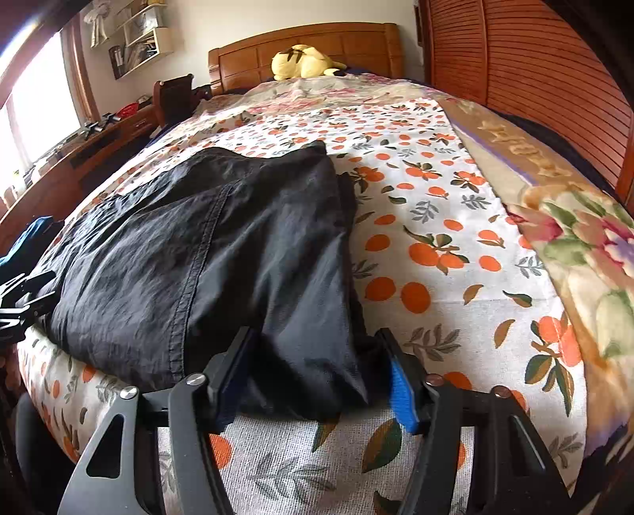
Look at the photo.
If I drew a straight line from pixel [227, 202] to pixel [507, 207], how long would it be? Give it in millimeters.

Measured in 3D, the distance from pixel [227, 202] to pixel [507, 207] is 294 millimeters.

is pixel [300, 265] nearer to camera compared to pixel [331, 209]
(yes/no)

yes

Does pixel [430, 362] lie farther from the camera than pixel [230, 71]? (yes/no)

no

Along the viewing direction, how far away is pixel [507, 207]? Give it in millimeters.

The depth at pixel [507, 207] is 208 millimeters.

Which of pixel [227, 202] or pixel [173, 192] is the shorter distance from the camera?

Looking at pixel [227, 202] and pixel [173, 192], what sits nearer the lens is pixel [227, 202].

